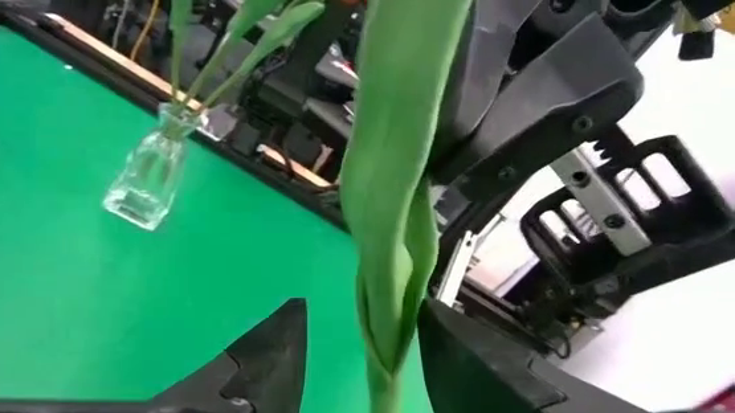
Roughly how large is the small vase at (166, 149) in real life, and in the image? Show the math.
Actual span ≈ 12.1 cm
Endpoints: (127, 220), (189, 110)
Span in the image = √((189 − 127)² + (220 − 110)²) = 126 px
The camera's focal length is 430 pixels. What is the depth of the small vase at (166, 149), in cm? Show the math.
Depth = focal length × actual span ÷ span in the image = 430 × 12.1 ÷ 126 = 41.3 cm
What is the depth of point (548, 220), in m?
0.175
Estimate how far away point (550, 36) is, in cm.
12.0
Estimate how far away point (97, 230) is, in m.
0.374
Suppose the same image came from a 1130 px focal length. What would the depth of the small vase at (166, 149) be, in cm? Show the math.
Depth = focal length × actual span ÷ span in the image = 1130 × 12.1 ÷ 126 = 108.5 cm
